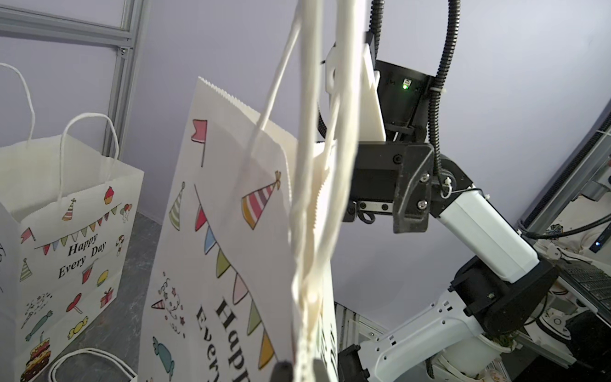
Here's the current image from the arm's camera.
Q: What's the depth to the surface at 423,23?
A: About 64 cm from the camera.
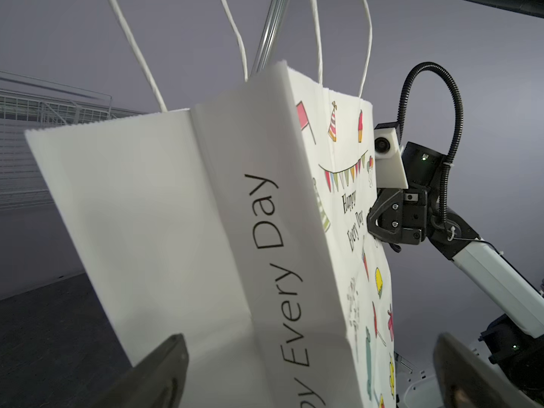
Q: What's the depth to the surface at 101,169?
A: About 11 cm from the camera.
